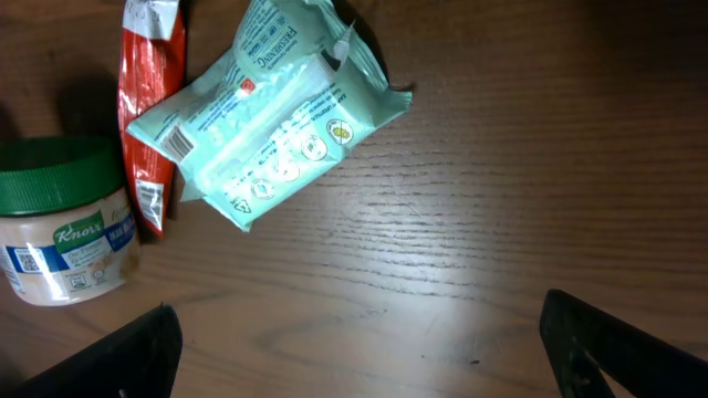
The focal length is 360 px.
Distance and direction, both horizontal and vertical, from the gripper's aim to the pouch at column 271, row 112, in centimetres? Round it. Number only. Use signs: + is left and down.
3, -4
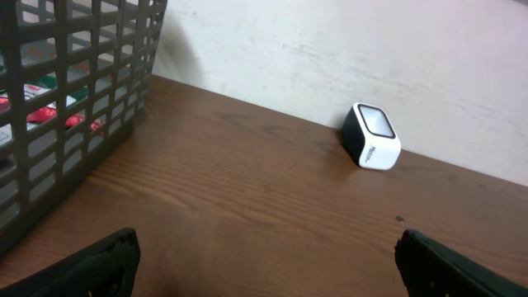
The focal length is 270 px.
Distance and direction, both horizontal and vertical, from the gripper's aim to the basket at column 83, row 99, in centimetres? Round it. Number only. Count left and down as positive.
16, -1
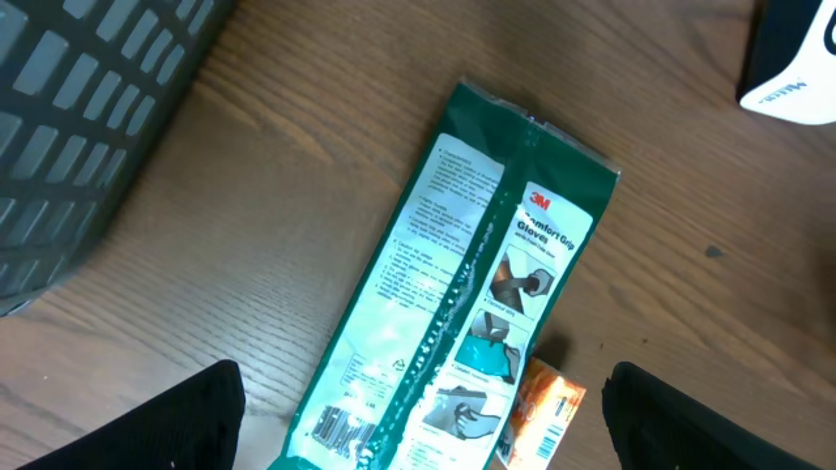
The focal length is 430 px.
Distance and direction, both horizontal and vertical, from the gripper's aim to the barcode at column 344, row 426, in centimetres? Round it. Number only. Count left and down as positive.
5, 16
